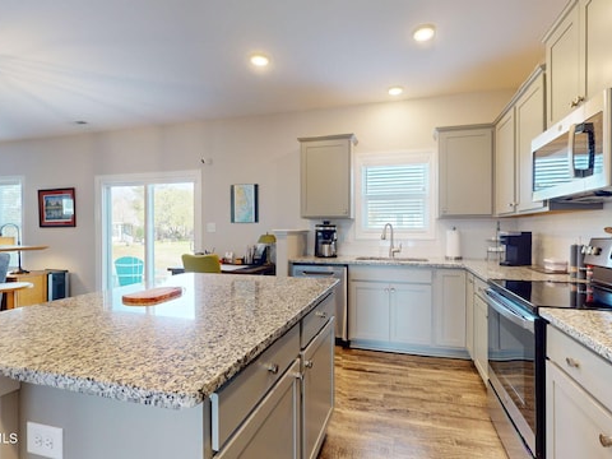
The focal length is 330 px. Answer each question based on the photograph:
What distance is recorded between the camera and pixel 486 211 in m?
3.11

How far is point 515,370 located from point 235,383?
152cm

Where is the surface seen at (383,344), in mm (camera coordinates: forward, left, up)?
(3212, -786, -1156)

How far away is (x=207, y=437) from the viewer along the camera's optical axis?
2.38 feet

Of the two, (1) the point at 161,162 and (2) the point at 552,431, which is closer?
(2) the point at 552,431

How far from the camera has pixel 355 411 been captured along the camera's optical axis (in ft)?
7.23

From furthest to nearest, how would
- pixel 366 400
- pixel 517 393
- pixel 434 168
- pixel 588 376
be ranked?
pixel 434 168 > pixel 366 400 > pixel 517 393 > pixel 588 376

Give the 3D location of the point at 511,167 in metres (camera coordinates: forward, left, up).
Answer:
(2.64, -1.75, 0.52)

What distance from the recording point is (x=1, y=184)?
566 cm

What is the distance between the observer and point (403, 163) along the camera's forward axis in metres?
3.67

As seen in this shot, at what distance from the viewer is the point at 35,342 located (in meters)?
0.96

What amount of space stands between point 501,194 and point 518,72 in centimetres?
117

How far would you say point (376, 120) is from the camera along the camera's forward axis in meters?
3.75

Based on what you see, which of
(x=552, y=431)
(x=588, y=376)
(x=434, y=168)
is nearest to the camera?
(x=588, y=376)

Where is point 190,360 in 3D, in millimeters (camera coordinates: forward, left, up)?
(796, 271, -311)

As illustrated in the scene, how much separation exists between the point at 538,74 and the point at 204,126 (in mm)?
3818

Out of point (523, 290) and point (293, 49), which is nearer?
point (523, 290)

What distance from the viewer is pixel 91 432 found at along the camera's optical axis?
0.83 meters

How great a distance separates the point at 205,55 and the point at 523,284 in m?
2.94

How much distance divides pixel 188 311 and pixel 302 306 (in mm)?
441

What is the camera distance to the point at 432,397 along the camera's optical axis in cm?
233

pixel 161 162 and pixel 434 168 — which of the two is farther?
pixel 161 162

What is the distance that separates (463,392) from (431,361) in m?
0.58
